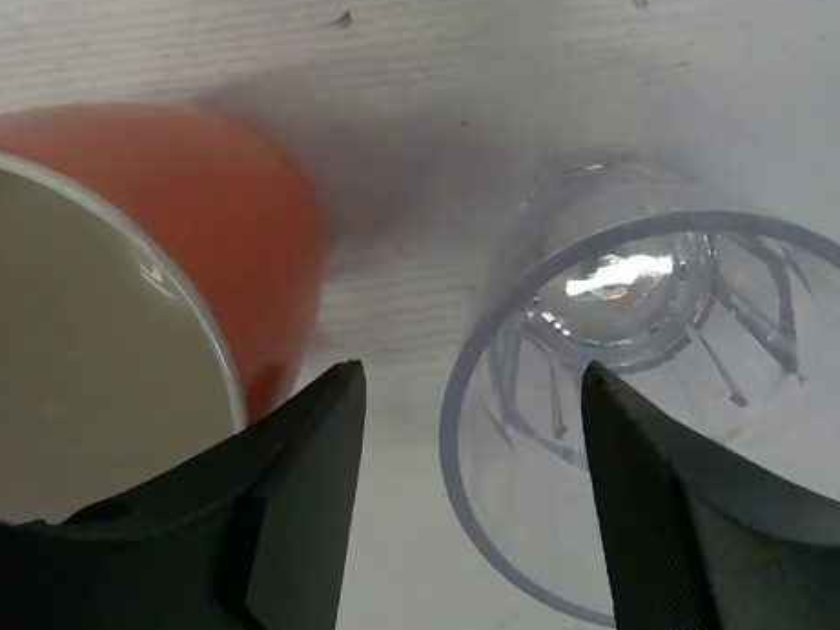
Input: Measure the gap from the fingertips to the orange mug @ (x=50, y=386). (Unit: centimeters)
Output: 9.5 centimeters in a straight line.
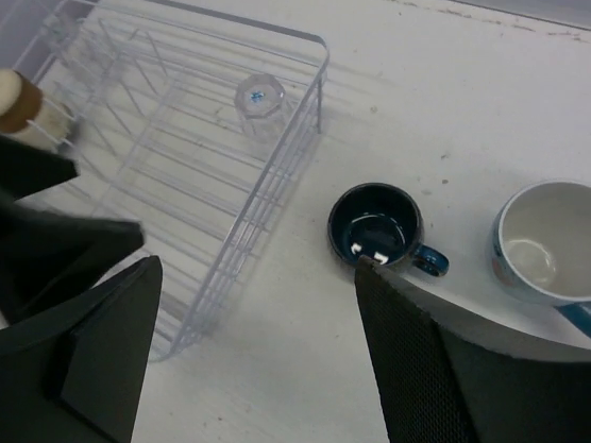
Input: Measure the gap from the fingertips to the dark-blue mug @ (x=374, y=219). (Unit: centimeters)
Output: 26.9 centimeters in a straight line.
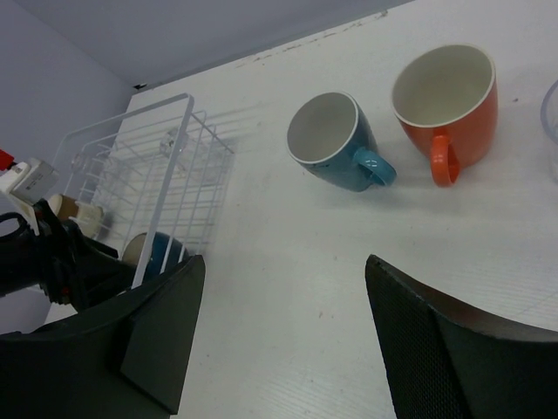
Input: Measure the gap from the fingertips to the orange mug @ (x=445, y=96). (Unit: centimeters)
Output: 25.2 centimeters in a straight line.
